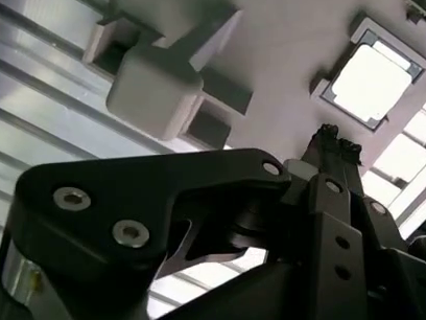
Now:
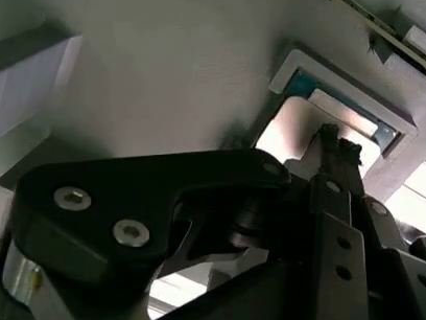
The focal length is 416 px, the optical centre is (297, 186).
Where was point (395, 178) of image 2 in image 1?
[419, 101]
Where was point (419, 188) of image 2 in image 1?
out of view
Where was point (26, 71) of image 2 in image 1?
[226, 26]
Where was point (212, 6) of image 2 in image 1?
out of view
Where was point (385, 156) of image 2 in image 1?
[414, 83]
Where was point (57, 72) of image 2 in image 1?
[227, 31]
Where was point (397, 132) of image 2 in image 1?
[421, 68]
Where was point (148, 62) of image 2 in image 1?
[278, 26]
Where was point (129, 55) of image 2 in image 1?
[268, 22]
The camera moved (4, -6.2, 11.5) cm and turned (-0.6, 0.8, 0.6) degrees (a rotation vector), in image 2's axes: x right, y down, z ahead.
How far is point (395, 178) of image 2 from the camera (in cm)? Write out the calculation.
Match in image 1: (419, 101)
Lens distortion: small
Without the rotation = (419, 101) rotated by (0.6, -0.8, -0.6) degrees = (412, 96)
Disparity in y = 96 - 178 = -82 px
Pixels from centre = 96 - 186 = -90 px
Depth = (focal length * move down - pixels from centre * move ahead) / disparity = (416 * (-6.2) - (-90) * 11.5) / (-82) = (-2579.2 - (-1035)) / (-82) = -1544.2 / (-82) = 18.8 cm
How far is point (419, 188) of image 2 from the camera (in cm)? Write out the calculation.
Match in image 1: out of view, so can't triangulate
Depth: about 19.6 cm
